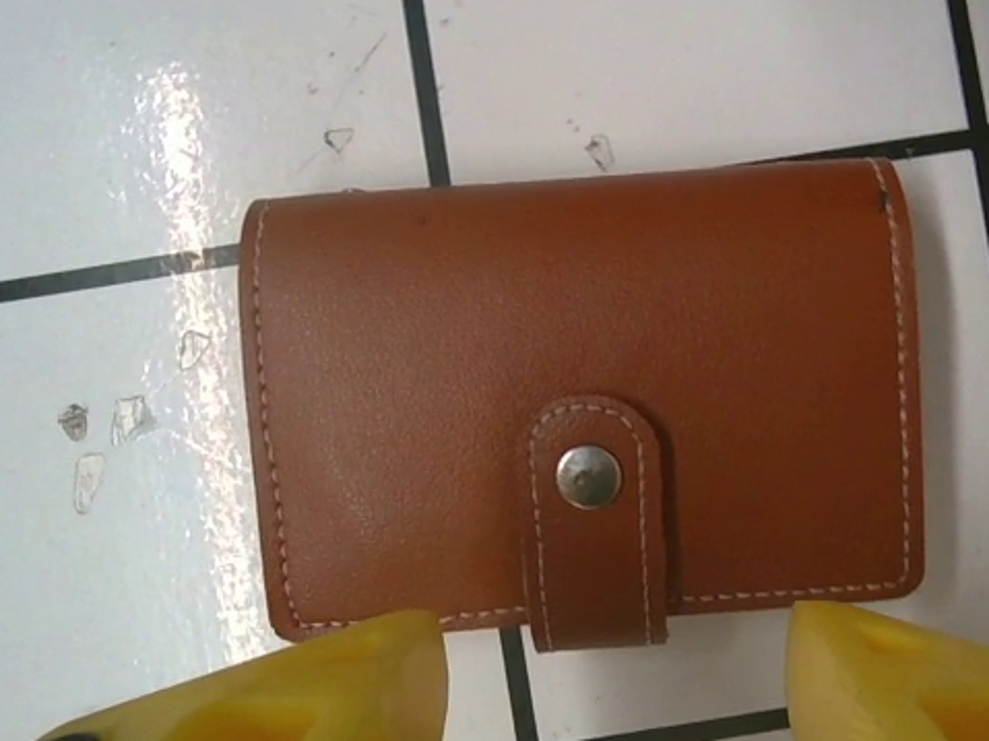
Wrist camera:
Prompt: Is the snap less likely than the closed card holder near (556, 339) to fit entirely within the robot hand?
Response: no

Prompt: Would recording the width of the closed card holder near (556, 339) in place of the width of the snap underestimate or overestimate the true width of the snap?
Response: overestimate

